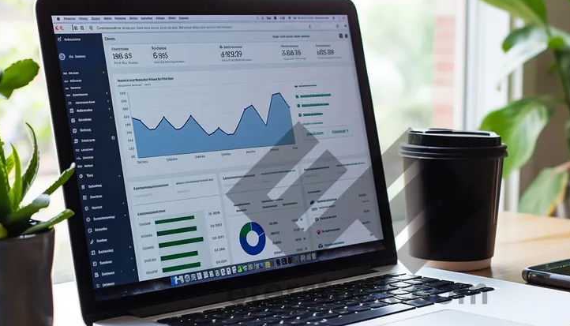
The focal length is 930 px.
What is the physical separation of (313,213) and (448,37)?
54.6 inches

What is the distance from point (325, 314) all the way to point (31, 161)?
0.28 meters

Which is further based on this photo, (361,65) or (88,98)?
(361,65)

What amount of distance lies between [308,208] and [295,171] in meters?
0.04

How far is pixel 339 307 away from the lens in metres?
0.85

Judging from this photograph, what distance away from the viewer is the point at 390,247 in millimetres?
1050

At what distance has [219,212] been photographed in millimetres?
915

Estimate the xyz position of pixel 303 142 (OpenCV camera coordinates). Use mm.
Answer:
(20, -22, 1004)

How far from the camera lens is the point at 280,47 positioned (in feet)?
3.33

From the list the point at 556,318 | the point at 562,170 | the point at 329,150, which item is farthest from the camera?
the point at 562,170

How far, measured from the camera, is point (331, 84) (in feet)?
3.44

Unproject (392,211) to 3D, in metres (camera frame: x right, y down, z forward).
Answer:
(0.17, 0.08, 1.47)

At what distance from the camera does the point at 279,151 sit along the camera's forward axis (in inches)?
38.6

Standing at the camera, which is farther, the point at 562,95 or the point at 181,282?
the point at 562,95

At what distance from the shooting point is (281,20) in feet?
3.36

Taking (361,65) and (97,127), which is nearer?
(97,127)

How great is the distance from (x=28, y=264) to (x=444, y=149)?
0.51 metres

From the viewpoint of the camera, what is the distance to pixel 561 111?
2391 mm

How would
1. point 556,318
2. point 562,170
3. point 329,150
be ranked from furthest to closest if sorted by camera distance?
1. point 562,170
2. point 329,150
3. point 556,318

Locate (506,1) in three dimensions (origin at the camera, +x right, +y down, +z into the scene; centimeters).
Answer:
(49, -36, 204)

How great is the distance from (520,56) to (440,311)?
131cm

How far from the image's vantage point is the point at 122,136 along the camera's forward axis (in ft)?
2.86

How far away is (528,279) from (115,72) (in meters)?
0.49
